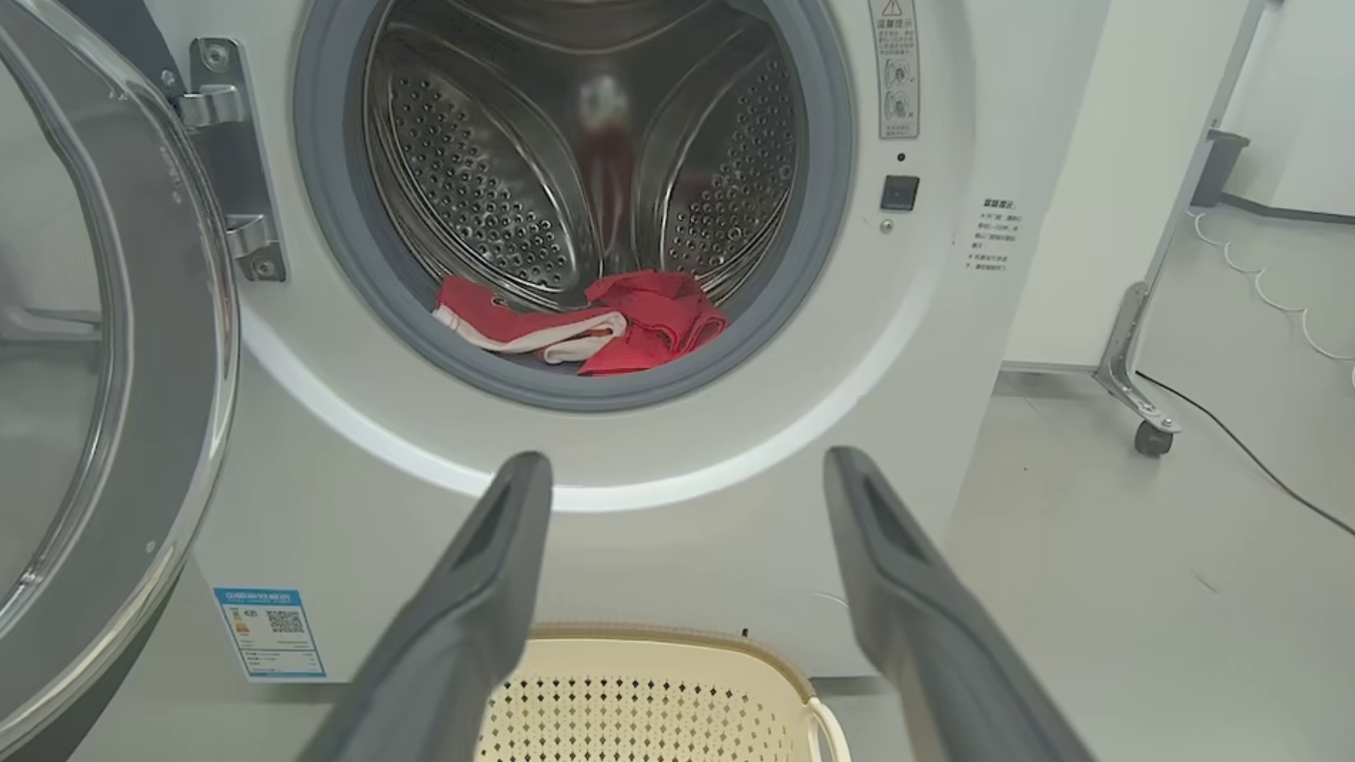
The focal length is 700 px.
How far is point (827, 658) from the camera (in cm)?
65.1
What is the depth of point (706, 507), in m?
0.523
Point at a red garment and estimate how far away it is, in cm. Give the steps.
Location: (657, 298)
Endpoints: (642, 272), (656, 365)
Size in pixels = √((656 - 642)² + (365 - 272)²) = 94 px
Actual size ≈ 6.6 cm
Depth = focal length × actual size / size in pixels = 700 × 6.6 / 94 = 49.1 cm
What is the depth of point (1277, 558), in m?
0.890
